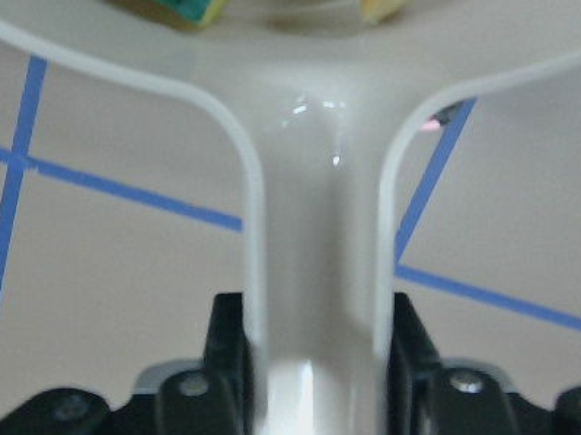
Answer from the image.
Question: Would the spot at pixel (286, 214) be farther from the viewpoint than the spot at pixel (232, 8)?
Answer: no

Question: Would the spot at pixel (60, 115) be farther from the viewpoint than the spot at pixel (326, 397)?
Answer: yes

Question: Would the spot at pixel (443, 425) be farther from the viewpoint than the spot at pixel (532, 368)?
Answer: no

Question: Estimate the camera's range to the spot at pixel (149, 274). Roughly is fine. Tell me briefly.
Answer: 17 in, roughly.

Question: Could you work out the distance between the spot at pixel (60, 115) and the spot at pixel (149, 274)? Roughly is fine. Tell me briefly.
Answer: ~5 in

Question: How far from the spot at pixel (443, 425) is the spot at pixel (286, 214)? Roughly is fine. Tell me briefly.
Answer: Around 2 in, point to point.

